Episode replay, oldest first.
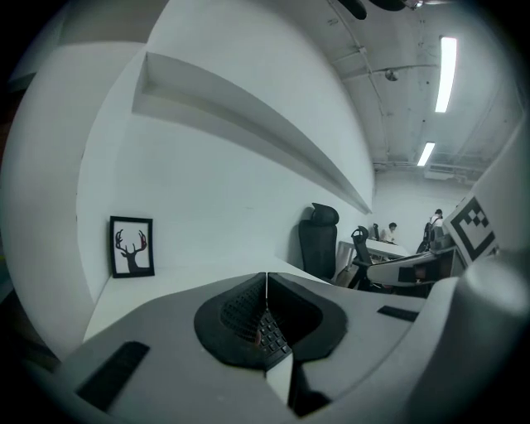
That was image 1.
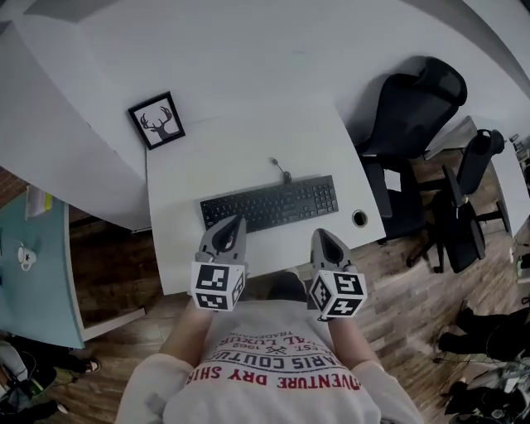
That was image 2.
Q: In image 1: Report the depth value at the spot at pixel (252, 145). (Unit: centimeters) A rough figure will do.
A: Approx. 58 cm
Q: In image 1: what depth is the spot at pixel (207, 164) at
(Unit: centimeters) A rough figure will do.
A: Approx. 46 cm
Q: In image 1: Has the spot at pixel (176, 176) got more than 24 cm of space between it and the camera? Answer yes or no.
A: Yes
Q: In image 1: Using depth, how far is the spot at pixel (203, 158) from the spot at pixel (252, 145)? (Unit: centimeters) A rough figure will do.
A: Approx. 26 cm
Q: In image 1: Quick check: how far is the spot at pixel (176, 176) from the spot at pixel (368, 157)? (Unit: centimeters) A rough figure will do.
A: Approx. 338 cm
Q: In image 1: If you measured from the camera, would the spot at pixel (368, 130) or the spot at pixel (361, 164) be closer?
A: The spot at pixel (361, 164)
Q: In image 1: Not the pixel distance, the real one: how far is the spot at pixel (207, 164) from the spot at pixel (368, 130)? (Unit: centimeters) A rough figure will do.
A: Approx. 329 cm
